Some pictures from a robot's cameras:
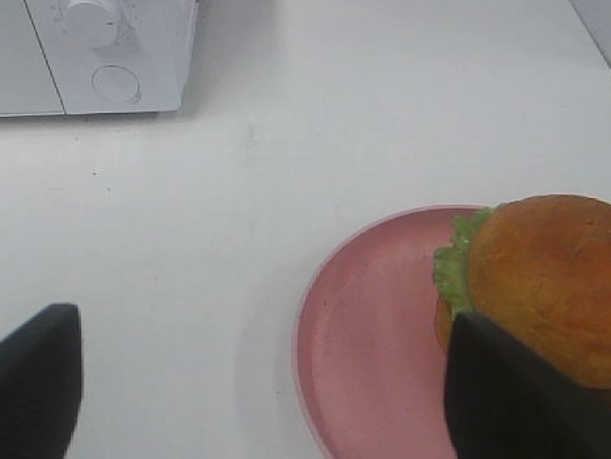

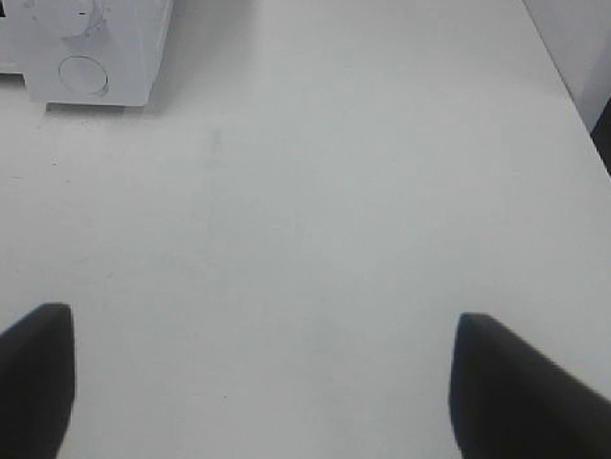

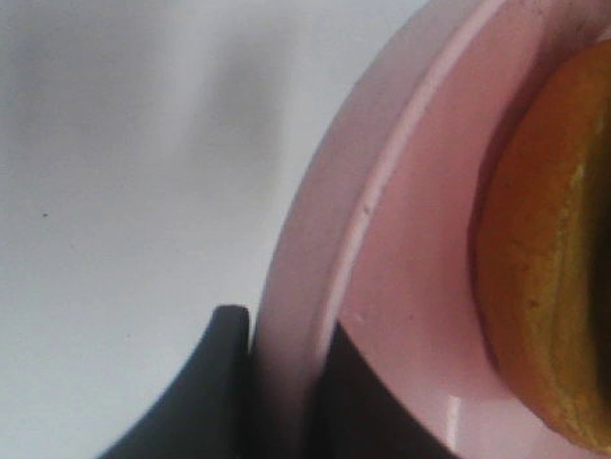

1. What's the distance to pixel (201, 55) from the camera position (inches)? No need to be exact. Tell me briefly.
Somewhere near 8in.
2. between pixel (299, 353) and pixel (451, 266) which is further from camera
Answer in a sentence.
Pixel (451, 266) is further.
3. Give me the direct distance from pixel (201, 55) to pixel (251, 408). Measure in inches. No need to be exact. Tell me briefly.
Just about 6in.
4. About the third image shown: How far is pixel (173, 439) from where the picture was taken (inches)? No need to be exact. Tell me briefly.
Roughly 3in.
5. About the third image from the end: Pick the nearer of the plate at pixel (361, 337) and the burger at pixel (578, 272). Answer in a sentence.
I'd say the burger.
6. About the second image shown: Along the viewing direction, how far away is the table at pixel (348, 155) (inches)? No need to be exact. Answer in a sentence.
That's 20in.
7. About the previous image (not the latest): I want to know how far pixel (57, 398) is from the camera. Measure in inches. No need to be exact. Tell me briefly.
Roughly 4in from the viewpoint.
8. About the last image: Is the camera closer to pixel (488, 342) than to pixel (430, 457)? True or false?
false
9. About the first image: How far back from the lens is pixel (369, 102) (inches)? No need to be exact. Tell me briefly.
Roughly 21in.
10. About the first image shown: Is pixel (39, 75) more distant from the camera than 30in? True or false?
false
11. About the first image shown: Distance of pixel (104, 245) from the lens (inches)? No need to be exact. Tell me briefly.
Looks like 18in.
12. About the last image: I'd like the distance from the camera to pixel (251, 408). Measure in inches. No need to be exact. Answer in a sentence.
It's 4in away.
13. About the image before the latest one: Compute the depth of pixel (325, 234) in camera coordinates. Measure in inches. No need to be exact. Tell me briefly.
Maybe 18in.
